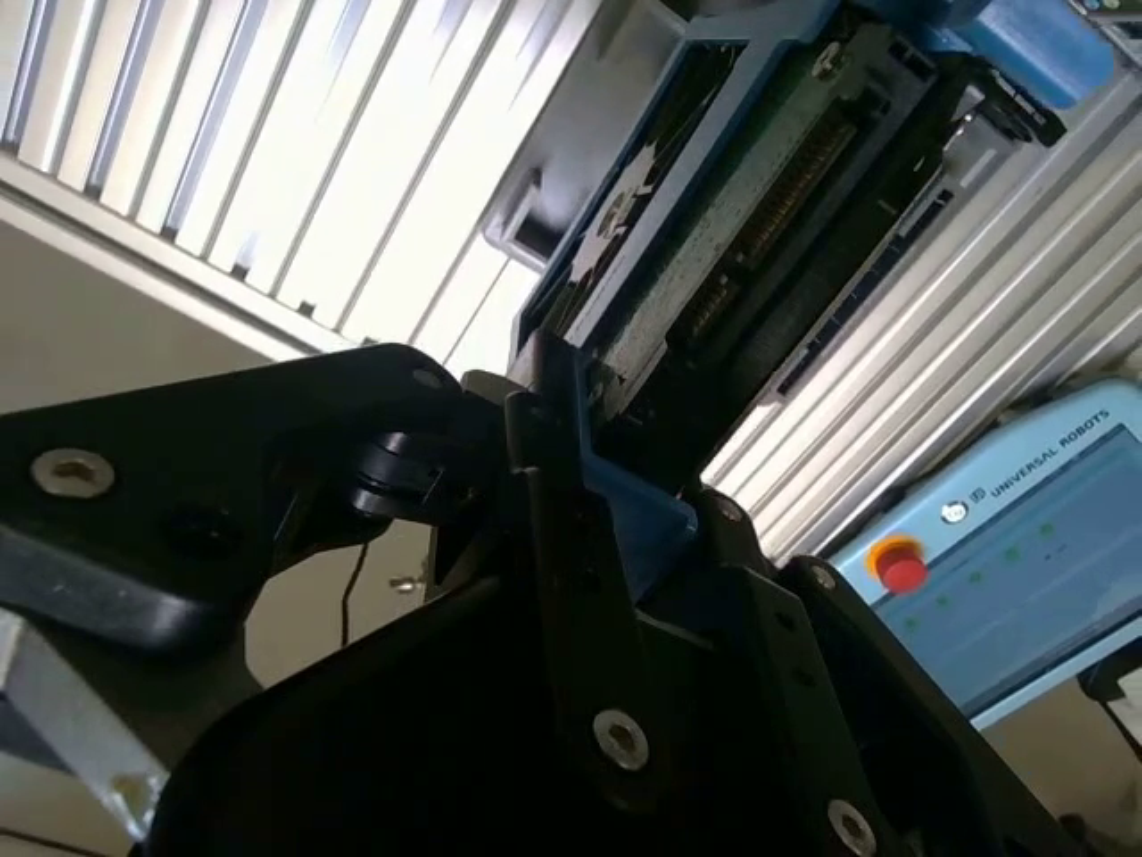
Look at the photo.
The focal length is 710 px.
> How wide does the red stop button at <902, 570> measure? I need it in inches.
1.1 in
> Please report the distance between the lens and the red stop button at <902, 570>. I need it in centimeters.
45.2 cm
